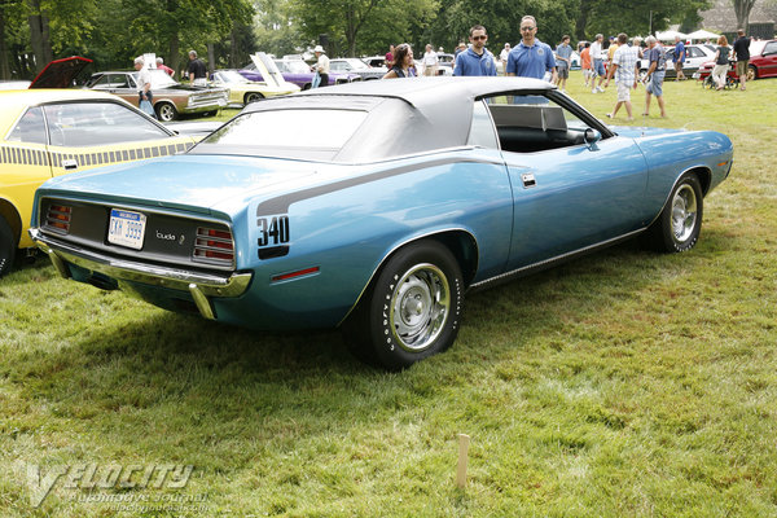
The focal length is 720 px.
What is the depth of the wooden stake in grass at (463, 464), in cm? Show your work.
Endpoints: (464, 433), (461, 489)
True size ≈ 19.7 cm
Apparent size = √((464 − 461)² + (489 − 433)²) = 56 px
Distance from the camera = focal length × true size / apparent size = 720 × 19.7 / 56 = 253.3 cm
